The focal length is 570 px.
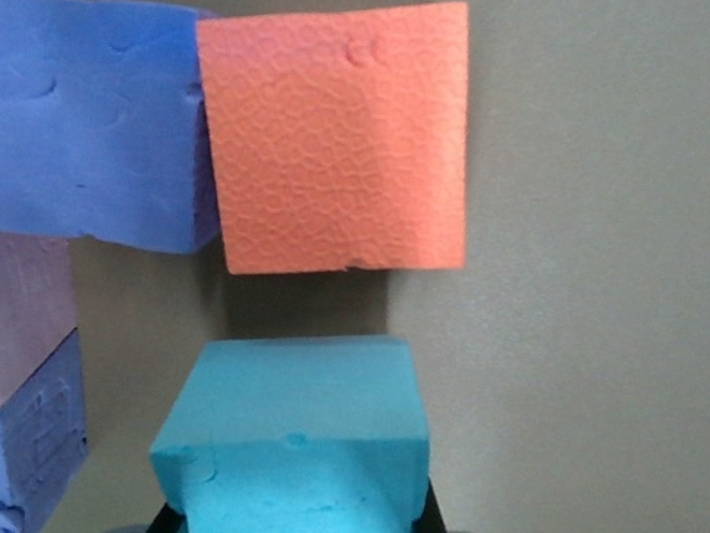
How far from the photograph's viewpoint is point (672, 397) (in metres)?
0.21

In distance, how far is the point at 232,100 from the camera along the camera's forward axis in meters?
0.13

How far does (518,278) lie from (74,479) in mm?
207

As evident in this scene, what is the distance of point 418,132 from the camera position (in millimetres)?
130

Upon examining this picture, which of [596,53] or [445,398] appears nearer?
[596,53]

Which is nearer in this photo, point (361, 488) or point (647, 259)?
point (361, 488)

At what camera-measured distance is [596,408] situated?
21.5 centimetres

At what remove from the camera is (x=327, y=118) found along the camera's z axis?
13.0 cm

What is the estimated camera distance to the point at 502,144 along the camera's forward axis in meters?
0.19

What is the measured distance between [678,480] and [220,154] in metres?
0.21

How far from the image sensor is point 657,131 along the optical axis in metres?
0.18

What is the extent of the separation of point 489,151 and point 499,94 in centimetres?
1.8

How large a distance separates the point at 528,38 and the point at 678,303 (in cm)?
10.4

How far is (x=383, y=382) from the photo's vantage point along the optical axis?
0.465 ft

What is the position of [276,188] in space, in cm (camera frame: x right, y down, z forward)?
(-1.9, -1.8, 13.6)

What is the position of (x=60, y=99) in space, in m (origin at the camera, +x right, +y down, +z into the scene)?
(-0.070, -0.040, 0.136)

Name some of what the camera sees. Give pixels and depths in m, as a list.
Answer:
- orange cube (338, 135): 0.131 m
- purple cube (82, 115): 0.137 m
- sky-blue cube (297, 513): 0.123 m

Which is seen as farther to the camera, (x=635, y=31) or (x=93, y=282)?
(x=93, y=282)
